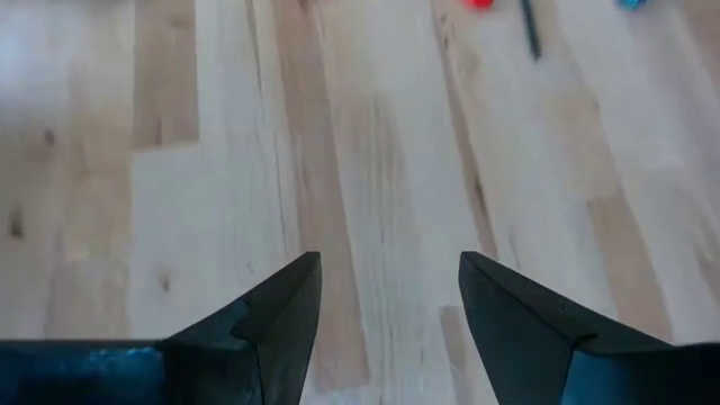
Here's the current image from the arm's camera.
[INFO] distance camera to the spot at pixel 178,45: 0.26 meters.
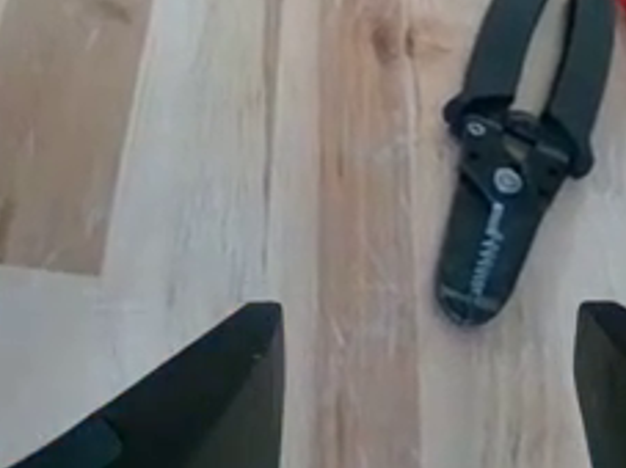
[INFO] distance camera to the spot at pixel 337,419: 0.23 meters.
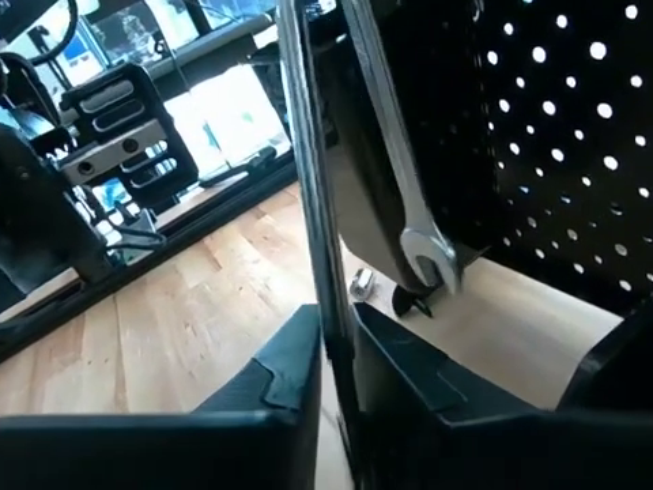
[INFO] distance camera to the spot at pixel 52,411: 0.40 meters.
